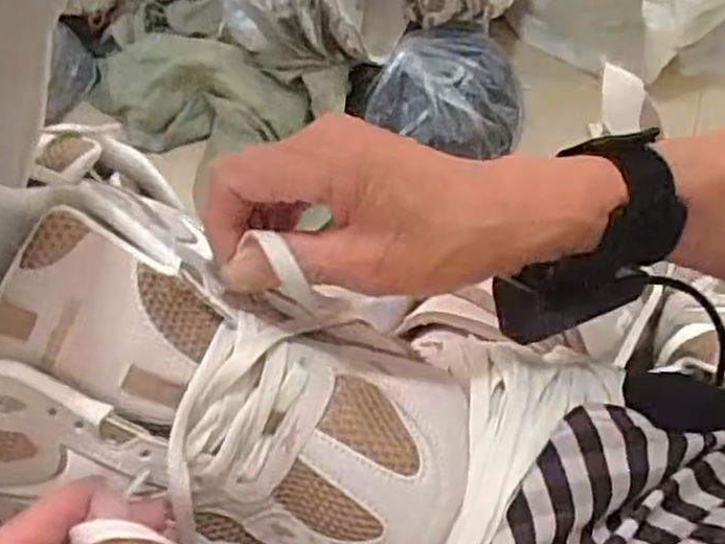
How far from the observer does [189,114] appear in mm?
1159

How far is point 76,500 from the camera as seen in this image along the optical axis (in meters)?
0.259

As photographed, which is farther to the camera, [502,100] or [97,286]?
[502,100]

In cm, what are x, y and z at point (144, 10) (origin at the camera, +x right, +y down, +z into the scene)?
(-36.3, -43.5, 130.3)

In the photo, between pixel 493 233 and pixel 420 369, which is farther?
pixel 420 369

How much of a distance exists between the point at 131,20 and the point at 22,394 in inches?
45.65

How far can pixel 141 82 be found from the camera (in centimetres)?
114.2

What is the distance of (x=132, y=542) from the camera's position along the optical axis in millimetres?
247

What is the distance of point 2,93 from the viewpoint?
35.0cm

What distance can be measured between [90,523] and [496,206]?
0.586ft

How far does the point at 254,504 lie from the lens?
1.005ft

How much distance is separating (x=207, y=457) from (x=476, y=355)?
0.429 ft

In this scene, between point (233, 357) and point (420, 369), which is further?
point (420, 369)

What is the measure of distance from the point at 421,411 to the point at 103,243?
139 mm

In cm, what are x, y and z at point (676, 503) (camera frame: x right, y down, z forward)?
(11.9, 8.8, 29.5)

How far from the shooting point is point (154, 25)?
4.328 feet

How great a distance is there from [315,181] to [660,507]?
7.06 inches

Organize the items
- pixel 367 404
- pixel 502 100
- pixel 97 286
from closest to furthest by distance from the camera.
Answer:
pixel 97 286 → pixel 367 404 → pixel 502 100

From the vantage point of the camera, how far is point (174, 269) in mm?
291

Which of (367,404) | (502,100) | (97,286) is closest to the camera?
(97,286)

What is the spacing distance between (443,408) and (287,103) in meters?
0.819

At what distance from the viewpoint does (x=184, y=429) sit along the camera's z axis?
28.2 centimetres

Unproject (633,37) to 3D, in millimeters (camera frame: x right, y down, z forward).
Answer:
(417, -361, 1210)
